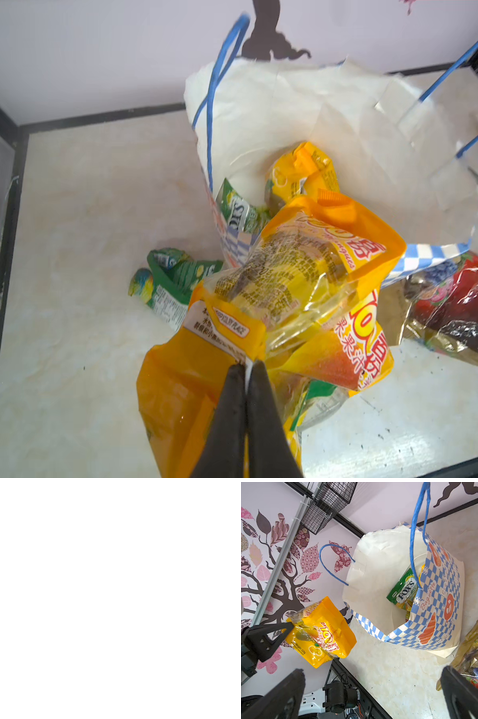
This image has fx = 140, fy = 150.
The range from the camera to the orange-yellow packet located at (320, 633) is 31 cm.
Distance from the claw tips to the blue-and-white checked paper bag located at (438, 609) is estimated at 21 cm.
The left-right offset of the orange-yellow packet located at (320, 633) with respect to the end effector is 12 cm left.
